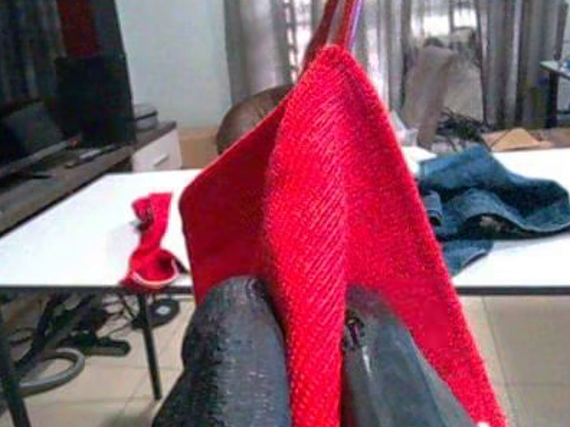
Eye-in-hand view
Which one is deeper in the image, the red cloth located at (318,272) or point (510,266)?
Point (510,266)
